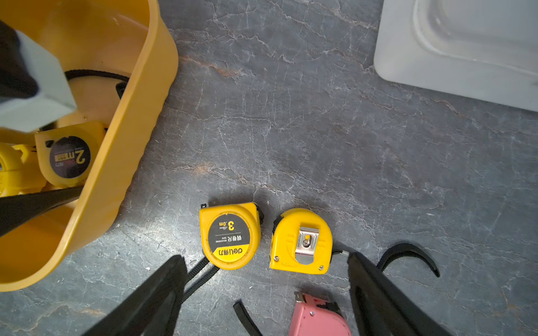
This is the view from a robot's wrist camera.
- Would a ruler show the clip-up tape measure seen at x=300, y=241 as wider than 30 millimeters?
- Yes
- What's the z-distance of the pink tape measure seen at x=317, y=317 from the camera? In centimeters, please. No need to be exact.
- 18 centimeters
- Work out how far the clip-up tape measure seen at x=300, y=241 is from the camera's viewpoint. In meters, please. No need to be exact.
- 0.18 meters
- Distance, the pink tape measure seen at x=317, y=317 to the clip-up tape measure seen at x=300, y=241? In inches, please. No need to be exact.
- 3 inches
